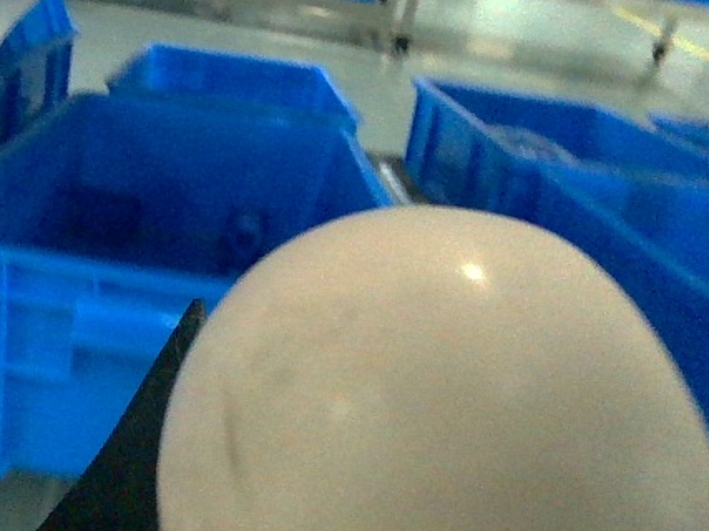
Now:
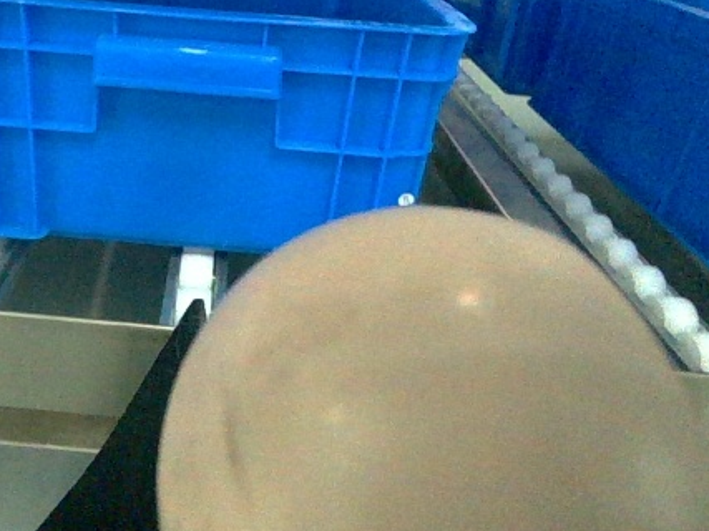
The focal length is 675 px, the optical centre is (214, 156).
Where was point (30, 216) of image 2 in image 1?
out of view
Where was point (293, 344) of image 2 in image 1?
on the gripper
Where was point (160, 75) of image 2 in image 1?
[136, 342]
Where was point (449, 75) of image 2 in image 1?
hidden
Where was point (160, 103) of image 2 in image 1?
[134, 360]
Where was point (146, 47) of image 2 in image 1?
[125, 314]
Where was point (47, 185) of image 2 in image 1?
[13, 424]
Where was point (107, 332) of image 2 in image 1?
out of view
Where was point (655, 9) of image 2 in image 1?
[625, 243]
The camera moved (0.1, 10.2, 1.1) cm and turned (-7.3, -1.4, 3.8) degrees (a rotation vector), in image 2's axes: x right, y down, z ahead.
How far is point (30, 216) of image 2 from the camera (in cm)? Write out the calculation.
Match in image 1: out of view, so can't triangulate
Depth by eye ≈ 43.2 cm
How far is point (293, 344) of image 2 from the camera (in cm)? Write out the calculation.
Match in image 1: it moves with the camera, so can't triangulate
Depth by eye ≈ 8.1 cm
